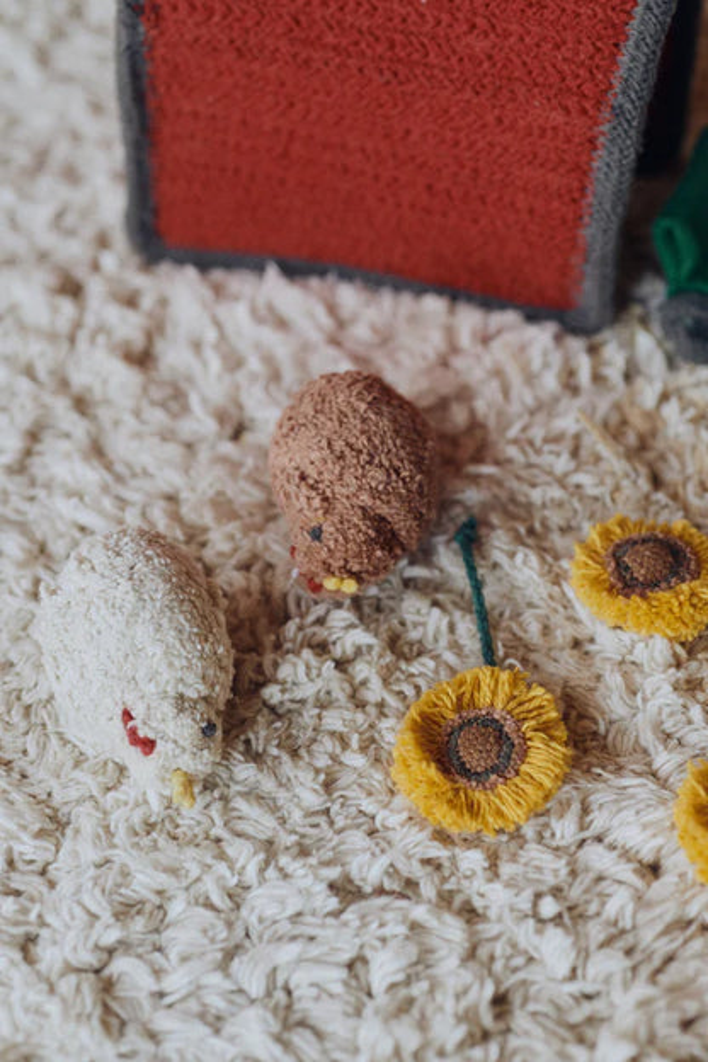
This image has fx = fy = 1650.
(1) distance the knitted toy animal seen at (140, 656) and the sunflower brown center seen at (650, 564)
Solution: 17.9 centimeters.
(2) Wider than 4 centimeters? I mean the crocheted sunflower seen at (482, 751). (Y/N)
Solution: Y.
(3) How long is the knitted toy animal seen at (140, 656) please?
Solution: 9.2 centimeters.
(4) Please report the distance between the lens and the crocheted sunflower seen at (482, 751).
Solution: 53.9 centimeters.
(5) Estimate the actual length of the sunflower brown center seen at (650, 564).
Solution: 3.2 centimeters.
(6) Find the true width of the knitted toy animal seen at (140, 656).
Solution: 6.0 centimeters.
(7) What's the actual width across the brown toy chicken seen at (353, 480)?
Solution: 5.8 centimeters.
